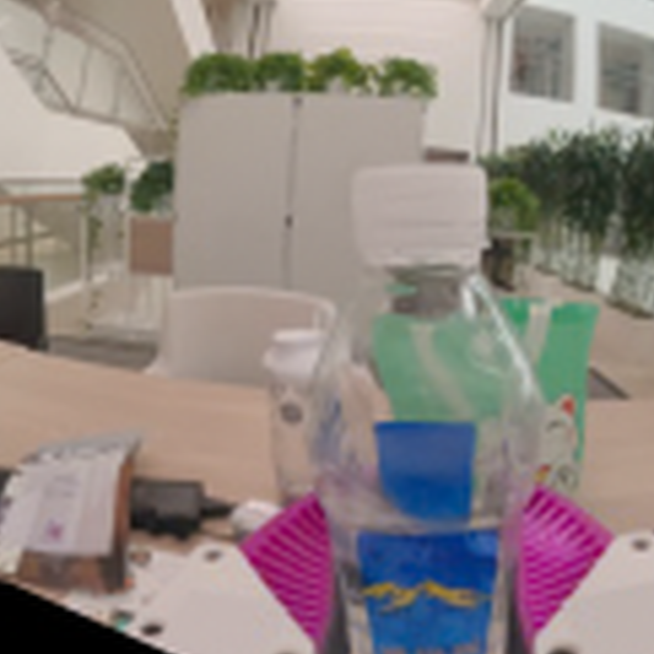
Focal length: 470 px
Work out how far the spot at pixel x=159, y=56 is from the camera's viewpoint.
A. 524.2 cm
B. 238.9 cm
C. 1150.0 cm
A
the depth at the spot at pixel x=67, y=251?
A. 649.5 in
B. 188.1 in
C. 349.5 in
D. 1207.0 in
B
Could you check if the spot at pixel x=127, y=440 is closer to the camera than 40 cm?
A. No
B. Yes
A
